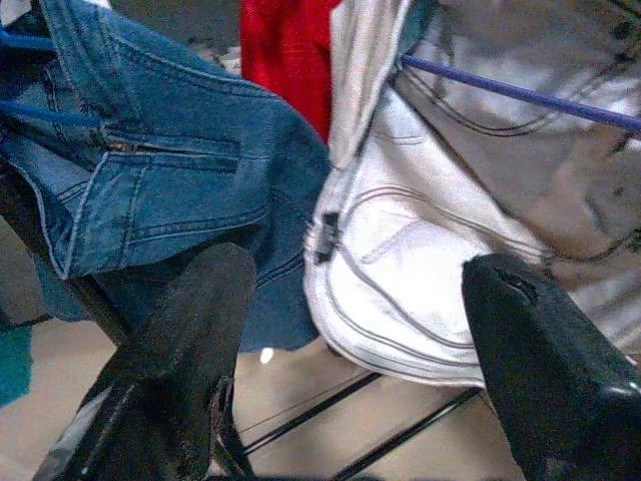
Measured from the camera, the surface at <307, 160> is 0.29 m away.
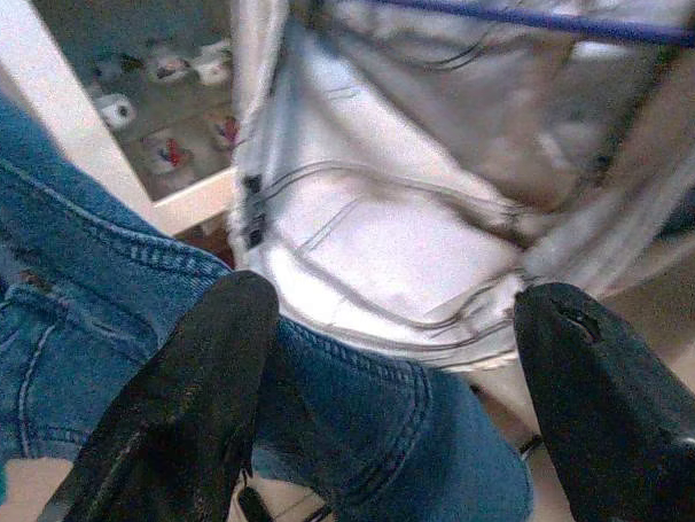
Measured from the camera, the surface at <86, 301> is 0.15 m away.
